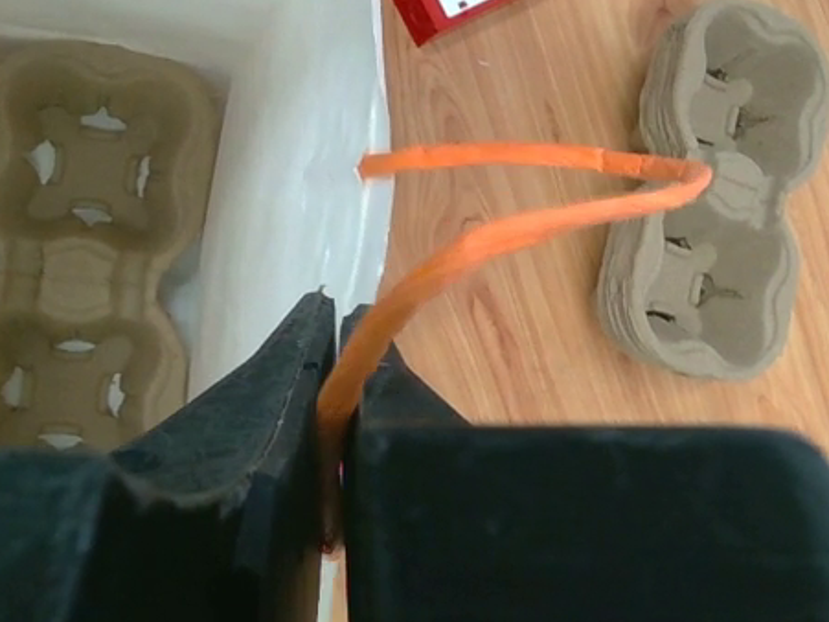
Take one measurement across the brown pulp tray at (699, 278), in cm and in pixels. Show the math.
Real size ~ 21.3 cm
Edges: (680, 371), (753, 2)
Size in the image = sqrt((753 - 680)**2 + (371 - 2)**2) = 376 px
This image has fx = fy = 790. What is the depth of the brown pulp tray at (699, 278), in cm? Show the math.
Depth = focal length * real size / size in the image = 790 * 21.3 / 376 = 44.8 cm
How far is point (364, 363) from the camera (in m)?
0.107
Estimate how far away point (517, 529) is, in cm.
3.2
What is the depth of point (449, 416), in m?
0.089
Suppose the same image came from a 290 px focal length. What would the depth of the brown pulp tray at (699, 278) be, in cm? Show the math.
Depth = focal length * real size / size in the image = 290 * 21.3 / 376 = 16.4 cm
